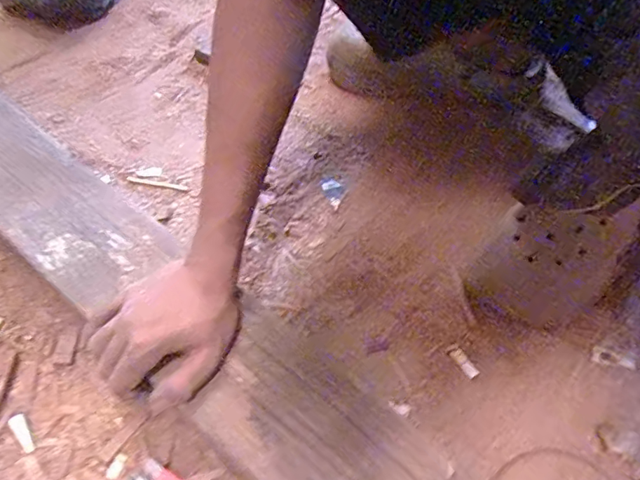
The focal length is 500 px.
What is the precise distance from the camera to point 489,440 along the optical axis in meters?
0.470

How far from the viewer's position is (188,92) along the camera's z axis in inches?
26.79

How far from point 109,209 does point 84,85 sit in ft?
0.994

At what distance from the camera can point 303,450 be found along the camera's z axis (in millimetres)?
379

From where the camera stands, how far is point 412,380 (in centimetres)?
49.0

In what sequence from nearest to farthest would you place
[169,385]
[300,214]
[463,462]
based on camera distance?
[169,385] → [463,462] → [300,214]

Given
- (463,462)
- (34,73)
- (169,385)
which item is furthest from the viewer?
(34,73)

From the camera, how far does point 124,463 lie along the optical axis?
43.4 cm

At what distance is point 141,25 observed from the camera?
74.6cm

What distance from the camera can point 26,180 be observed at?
518 millimetres

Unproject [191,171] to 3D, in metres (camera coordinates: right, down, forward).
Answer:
(-0.161, -0.086, 0.613)

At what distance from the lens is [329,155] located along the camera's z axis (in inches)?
24.78

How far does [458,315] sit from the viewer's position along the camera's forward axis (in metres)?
0.527

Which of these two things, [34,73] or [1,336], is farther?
[34,73]

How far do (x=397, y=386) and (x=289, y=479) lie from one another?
0.154 m

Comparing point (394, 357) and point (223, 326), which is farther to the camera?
point (394, 357)

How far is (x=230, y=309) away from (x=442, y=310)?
0.235 meters

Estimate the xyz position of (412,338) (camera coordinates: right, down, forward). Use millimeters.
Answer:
(90, 97, 513)

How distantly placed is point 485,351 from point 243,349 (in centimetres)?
24.2

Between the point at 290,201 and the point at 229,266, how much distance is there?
20.0 cm

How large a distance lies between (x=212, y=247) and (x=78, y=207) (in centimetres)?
18.4

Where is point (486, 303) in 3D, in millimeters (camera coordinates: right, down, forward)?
(169, 65, 534)

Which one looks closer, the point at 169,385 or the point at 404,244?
the point at 169,385
